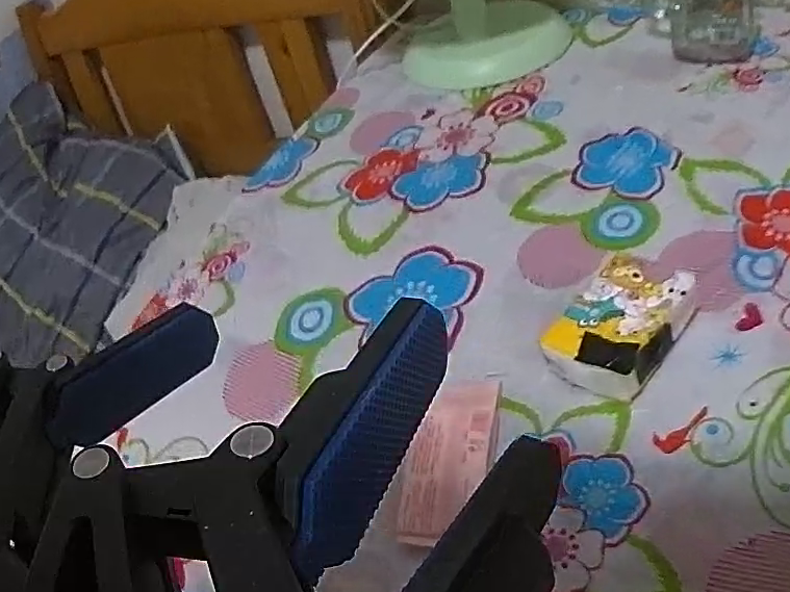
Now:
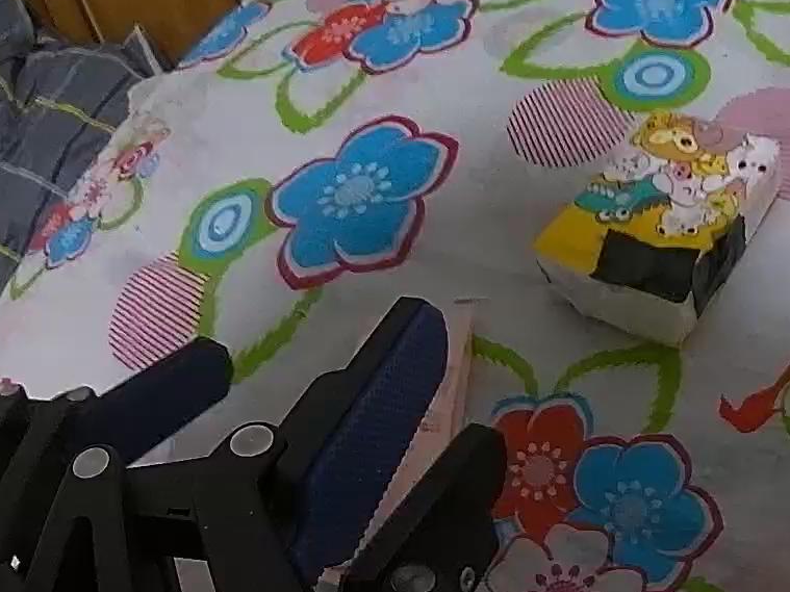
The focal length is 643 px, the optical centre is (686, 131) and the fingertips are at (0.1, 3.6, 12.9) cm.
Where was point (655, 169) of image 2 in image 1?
[615, 293]
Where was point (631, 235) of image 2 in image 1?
[599, 335]
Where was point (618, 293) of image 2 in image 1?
[591, 370]
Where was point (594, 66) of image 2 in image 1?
[578, 213]
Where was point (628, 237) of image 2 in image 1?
[597, 336]
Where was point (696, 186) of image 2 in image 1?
[641, 304]
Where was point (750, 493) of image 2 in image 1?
[669, 488]
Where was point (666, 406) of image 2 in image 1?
[620, 437]
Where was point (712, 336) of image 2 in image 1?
[649, 396]
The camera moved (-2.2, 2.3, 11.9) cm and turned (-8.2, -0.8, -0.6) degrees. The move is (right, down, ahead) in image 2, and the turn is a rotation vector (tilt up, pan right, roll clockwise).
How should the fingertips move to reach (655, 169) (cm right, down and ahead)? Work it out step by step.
Match in image 1: (615, 293)
Lens distortion: too large to triangulate
Depth ≈ 20.5 cm
Right of the camera = (x - centre x) · depth / focal length = (655 - 686) · 20.5 / 643 = -1.0 cm
Down from the camera = (y - centre y) · depth / focal length = (169 - 131) · 20.5 / 643 = 1.2 cm
Offset = (right, down, depth) - fingertips = (-1.0, 1.2, 20.5) - (0.1, 3.6, 12.9) = (-1.1, -2.4, 7.6) cm
Would closing now pinch that exact spot? no
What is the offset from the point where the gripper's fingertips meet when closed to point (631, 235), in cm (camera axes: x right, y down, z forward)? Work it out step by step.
Match in image 1: (599, 335)
Lens distortion: too large to triangulate
Depth ≈ 18.5 cm
Right of the camera = (x - centre x) · depth / focal length = (631 - 686) · 18.5 / 643 = -1.6 cm
Down from the camera = (y - centre y) · depth / focal length = (235 - 131) · 18.5 / 643 = 3.0 cm
Offset = (right, down, depth) - fingertips = (-1.6, 3.0, 18.5) - (0.1, 3.6, 12.9) = (-1.7, -0.6, 5.6) cm
Would closing now pinch that exact spot? no
